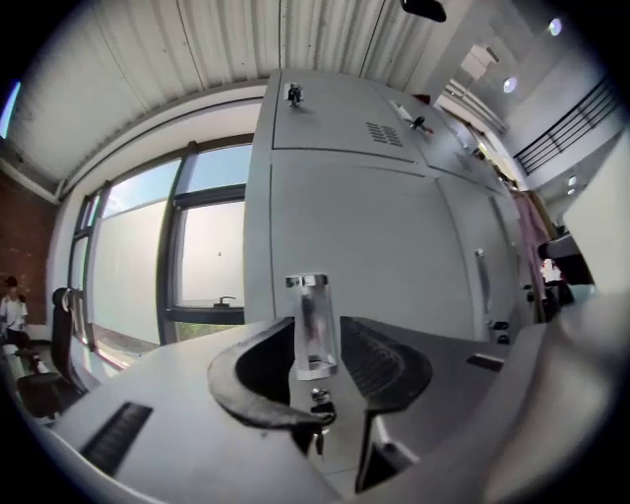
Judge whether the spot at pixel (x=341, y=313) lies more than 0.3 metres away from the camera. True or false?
false
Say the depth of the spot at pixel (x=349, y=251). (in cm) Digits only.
16
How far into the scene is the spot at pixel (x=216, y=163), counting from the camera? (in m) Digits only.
1.09
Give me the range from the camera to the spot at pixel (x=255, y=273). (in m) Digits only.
0.14
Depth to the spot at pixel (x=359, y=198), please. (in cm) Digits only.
18
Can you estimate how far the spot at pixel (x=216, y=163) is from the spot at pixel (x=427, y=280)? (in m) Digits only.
1.63
